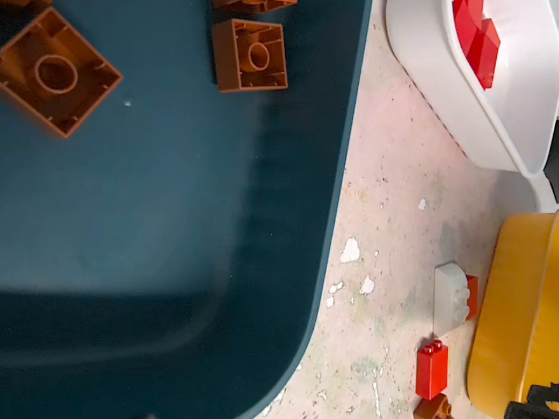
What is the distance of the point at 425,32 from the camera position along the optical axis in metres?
0.287

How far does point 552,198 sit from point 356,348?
475 millimetres

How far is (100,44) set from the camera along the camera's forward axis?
20.1 centimetres

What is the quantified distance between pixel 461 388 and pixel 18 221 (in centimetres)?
44.1

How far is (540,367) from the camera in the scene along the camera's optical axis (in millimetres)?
520

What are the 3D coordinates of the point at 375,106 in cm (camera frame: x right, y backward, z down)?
(7.7, -32.5, -7.5)

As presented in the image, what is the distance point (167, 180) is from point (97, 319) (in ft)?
0.213

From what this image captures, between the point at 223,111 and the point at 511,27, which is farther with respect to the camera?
the point at 511,27

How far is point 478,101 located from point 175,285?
9.81 inches

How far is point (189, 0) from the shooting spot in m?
0.222

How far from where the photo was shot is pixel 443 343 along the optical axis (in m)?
0.415

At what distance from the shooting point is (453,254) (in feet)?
1.385

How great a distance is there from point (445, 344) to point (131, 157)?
1.152 ft

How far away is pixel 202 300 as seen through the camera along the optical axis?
0.243 metres

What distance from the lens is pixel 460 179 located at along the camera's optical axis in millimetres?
417

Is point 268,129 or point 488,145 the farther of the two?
point 488,145

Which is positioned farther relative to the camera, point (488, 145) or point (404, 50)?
point (488, 145)

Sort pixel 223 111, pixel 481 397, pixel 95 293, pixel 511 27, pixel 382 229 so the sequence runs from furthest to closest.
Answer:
pixel 481 397 → pixel 511 27 → pixel 382 229 → pixel 223 111 → pixel 95 293

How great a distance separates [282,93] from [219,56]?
0.039 meters

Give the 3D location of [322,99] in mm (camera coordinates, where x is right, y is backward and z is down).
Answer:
(24, -223, -54)

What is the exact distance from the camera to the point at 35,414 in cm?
17.4

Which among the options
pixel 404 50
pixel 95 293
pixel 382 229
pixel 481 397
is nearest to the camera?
pixel 95 293

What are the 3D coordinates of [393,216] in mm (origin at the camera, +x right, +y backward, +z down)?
(98, -349, 7)
